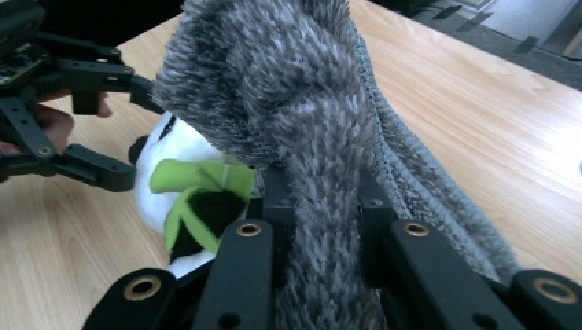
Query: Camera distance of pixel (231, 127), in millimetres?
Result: 95 mm.
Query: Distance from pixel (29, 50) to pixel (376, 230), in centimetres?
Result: 25.3 cm.
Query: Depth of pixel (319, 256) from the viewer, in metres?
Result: 0.073 m.
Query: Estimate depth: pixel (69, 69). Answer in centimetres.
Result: 20.9 cm.
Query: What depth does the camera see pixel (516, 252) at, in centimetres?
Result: 22.7 cm.
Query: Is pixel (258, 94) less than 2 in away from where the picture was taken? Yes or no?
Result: No.
